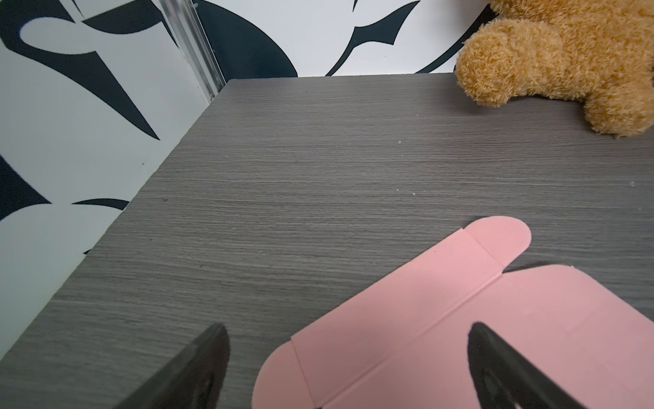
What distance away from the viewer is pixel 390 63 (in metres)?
0.40

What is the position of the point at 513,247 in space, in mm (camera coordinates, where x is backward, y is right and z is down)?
(-173, 137, 29)

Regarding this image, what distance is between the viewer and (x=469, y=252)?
179 mm

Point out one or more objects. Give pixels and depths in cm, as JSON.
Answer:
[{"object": "pink blank", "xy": [442, 331], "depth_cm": 15.3}]

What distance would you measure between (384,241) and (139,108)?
0.37 meters

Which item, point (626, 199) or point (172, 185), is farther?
point (172, 185)

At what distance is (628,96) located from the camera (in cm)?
21.1

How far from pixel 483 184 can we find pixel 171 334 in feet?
0.89

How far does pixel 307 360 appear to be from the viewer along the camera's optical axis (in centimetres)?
15.6

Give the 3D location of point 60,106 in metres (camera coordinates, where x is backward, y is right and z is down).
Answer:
(-0.276, -0.275, -0.095)

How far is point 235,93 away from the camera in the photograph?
1.312ft

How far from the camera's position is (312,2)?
14.26 inches

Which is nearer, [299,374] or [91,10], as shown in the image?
[299,374]

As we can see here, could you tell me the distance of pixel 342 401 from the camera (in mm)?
140

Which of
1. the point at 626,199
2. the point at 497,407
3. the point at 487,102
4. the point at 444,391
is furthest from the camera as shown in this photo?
the point at 487,102

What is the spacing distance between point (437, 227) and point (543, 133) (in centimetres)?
17.3

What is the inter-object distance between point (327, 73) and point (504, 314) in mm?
410

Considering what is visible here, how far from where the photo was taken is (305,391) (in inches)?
5.77
